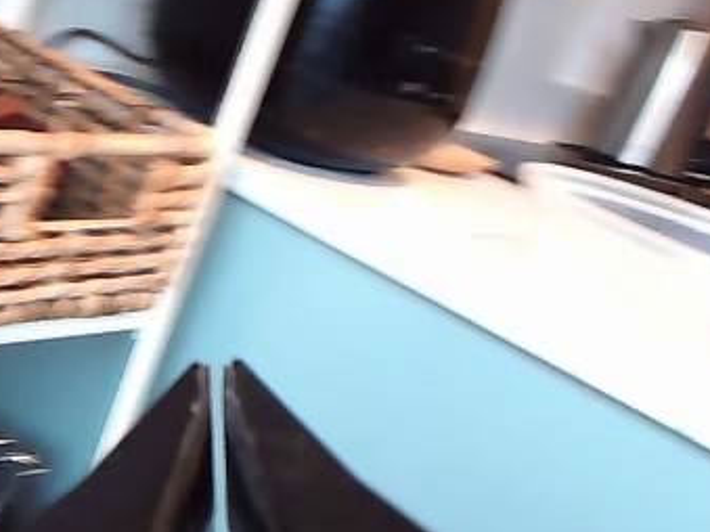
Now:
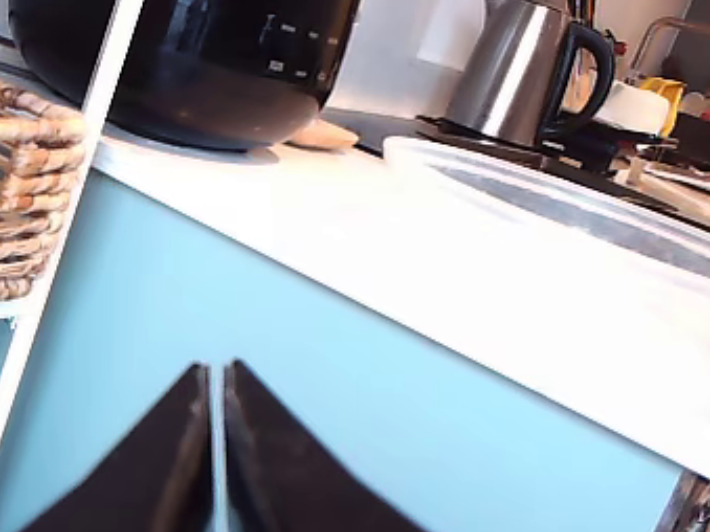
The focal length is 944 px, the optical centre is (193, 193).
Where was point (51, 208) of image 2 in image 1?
[177, 223]
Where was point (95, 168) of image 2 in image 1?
[222, 186]
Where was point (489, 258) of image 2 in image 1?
[633, 296]
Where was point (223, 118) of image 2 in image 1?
[353, 139]
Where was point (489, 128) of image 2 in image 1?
[632, 157]
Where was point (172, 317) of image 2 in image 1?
[296, 339]
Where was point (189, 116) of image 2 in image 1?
[319, 136]
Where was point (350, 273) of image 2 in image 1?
[484, 304]
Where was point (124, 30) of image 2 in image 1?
[258, 49]
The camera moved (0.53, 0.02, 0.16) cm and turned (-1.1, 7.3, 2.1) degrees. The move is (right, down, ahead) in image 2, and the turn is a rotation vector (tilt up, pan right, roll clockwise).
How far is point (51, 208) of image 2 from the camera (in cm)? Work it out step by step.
Match in image 1: (177, 223)
Lens distortion: small
Corrected for the turn = (177, 223) rotated by (1.1, -7.3, -2.1) degrees = (57, 208)
Disparity in x = 57 − 51 = 6 px, too small to triangulate
Depth by eye ≈ 54.3 cm
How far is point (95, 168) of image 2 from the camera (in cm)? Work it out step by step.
Match in image 1: (222, 186)
Lens distortion: small
Corrected for the turn = (222, 186) rotated by (1.1, -7.3, -2.1) degrees = (101, 169)
Disparity in x = 101 − 95 = 6 px, too small to triangulate
Depth by eye ≈ 64.6 cm
